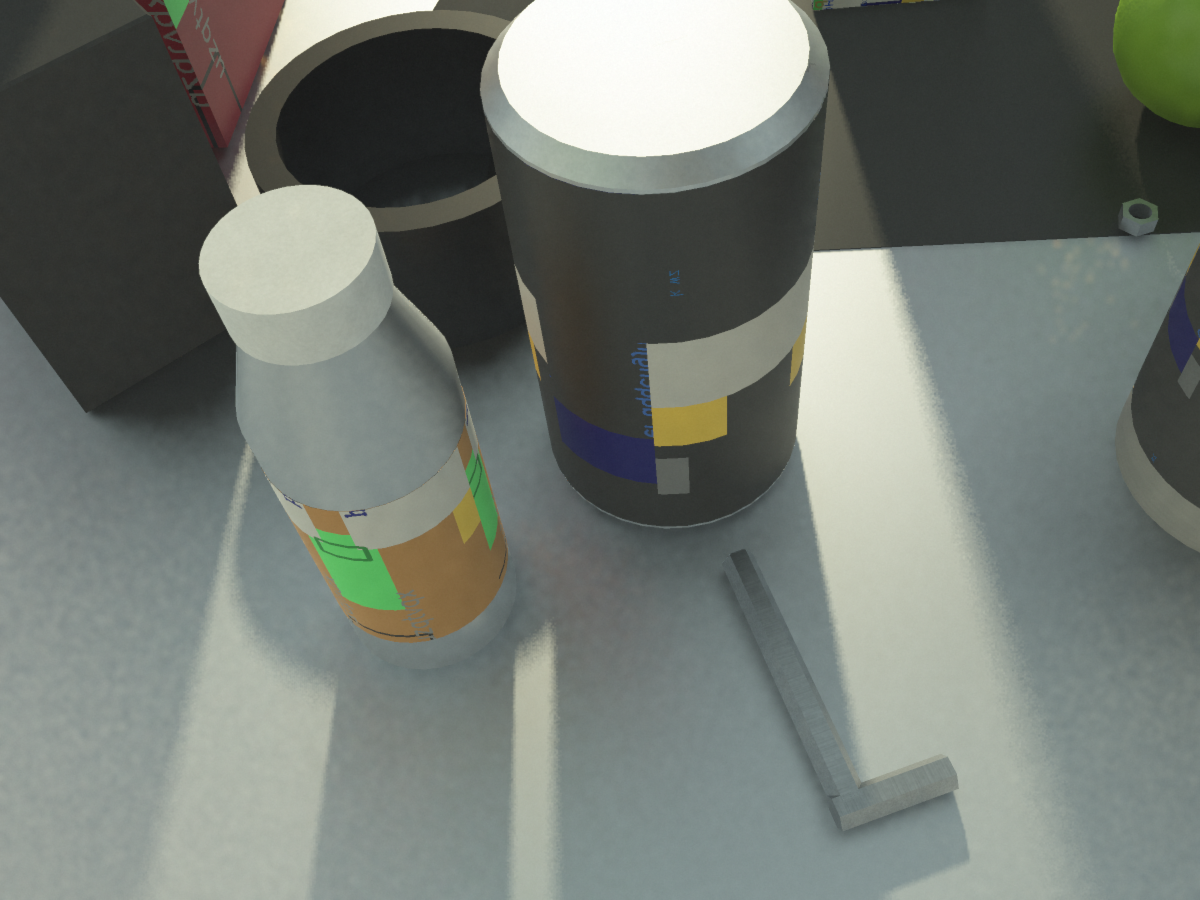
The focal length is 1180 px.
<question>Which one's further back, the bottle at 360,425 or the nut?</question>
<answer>the nut</answer>
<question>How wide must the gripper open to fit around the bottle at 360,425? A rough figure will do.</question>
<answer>0.04 m</answer>
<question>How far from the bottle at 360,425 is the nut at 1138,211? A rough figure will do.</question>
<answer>0.25 m</answer>
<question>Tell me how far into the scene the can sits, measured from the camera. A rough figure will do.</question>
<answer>0.21 m</answer>
